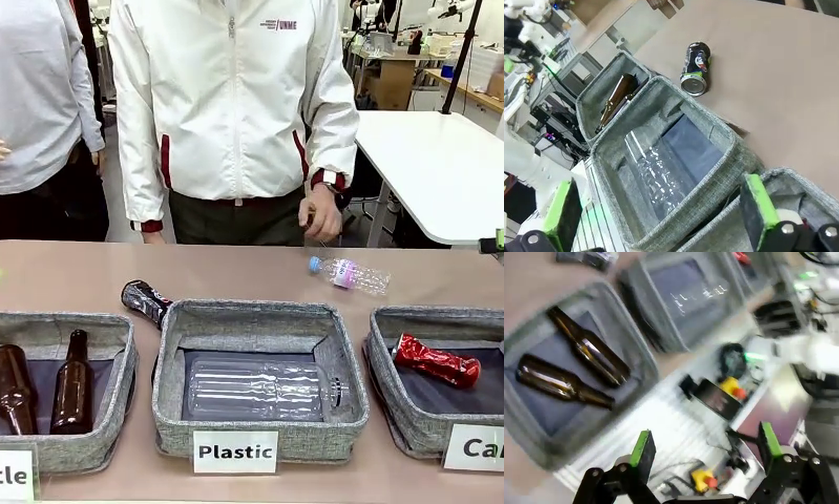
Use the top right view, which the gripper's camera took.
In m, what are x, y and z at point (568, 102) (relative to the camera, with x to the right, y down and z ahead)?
(-0.833, -0.190, 2.347)

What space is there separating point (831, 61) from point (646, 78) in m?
0.507

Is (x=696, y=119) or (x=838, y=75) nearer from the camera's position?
(x=838, y=75)

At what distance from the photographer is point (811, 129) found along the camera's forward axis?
0.426 m

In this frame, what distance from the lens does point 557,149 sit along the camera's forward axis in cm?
242.0

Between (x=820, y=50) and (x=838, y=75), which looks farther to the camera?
(x=820, y=50)

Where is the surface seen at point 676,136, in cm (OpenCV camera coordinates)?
(1.0, 2.2, 60.8)

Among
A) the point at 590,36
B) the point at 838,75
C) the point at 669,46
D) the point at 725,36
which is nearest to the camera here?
the point at 838,75

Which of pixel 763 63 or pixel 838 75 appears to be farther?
pixel 763 63

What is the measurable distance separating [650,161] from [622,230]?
199 mm

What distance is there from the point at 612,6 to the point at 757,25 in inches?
80.78

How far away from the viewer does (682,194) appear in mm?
506

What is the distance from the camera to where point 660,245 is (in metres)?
0.405

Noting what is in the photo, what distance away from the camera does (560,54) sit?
2351mm

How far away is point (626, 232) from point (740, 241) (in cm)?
16.7

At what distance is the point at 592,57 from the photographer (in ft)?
7.508

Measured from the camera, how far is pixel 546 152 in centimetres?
238.6

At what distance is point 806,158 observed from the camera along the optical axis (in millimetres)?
406

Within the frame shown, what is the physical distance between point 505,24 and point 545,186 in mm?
523

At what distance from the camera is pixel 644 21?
8.166ft

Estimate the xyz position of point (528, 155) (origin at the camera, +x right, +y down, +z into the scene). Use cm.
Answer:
(-43.6, 9.5, 85.4)

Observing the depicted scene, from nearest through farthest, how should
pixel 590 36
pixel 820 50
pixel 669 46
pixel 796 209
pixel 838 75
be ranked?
pixel 796 209 → pixel 838 75 → pixel 820 50 → pixel 669 46 → pixel 590 36

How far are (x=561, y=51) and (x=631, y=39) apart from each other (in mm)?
614
